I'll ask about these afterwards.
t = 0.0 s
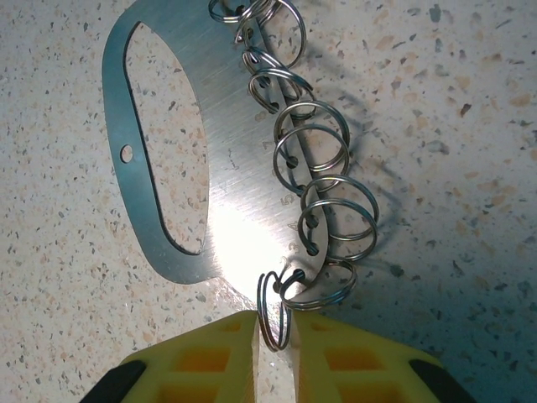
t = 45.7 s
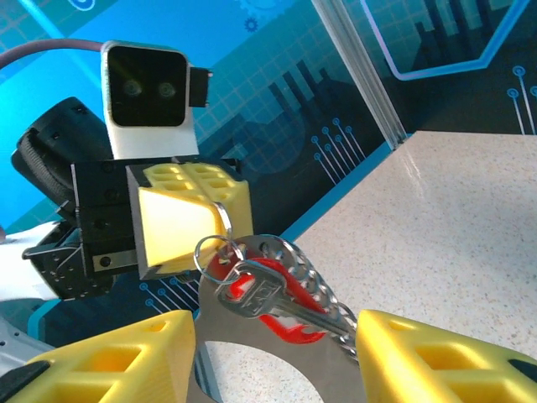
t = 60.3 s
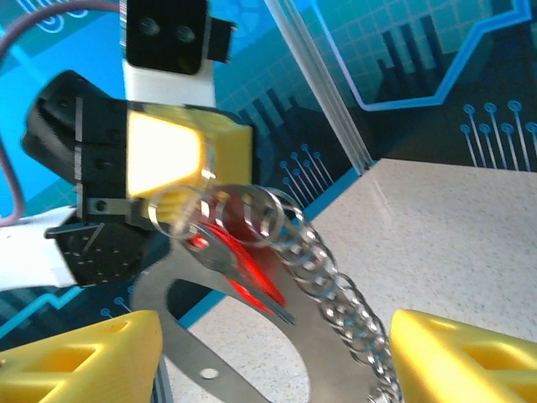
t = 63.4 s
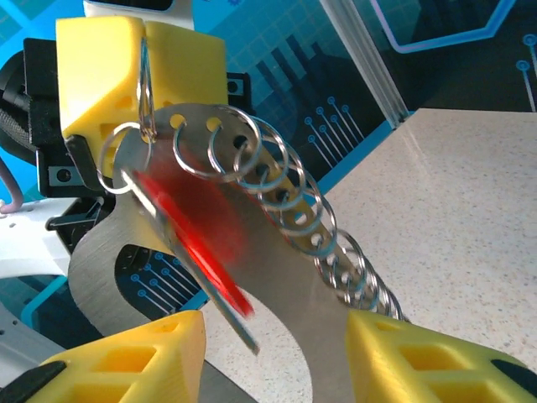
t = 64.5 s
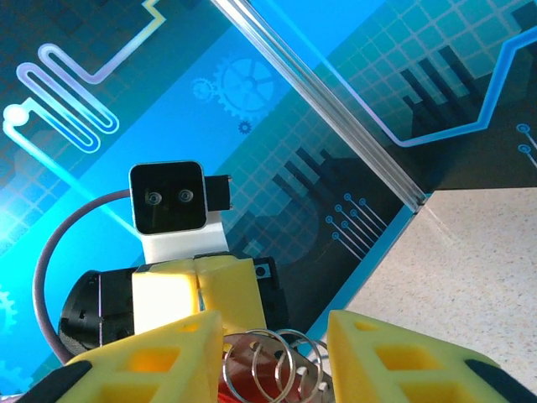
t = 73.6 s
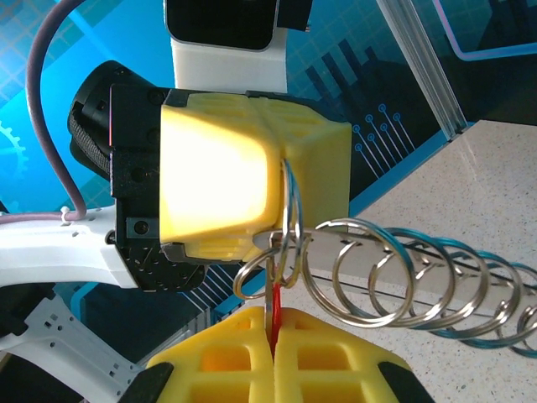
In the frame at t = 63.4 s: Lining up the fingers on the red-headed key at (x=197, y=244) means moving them 0.02 metres left and 0.03 metres up.
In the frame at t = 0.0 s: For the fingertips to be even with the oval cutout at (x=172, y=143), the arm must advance 0.06 metres.
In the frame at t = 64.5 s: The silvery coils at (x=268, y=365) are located 0.02 metres from the end effector's fingertips.
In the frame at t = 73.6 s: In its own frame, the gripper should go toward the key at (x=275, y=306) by 0.00 metres right and 0.01 metres up.
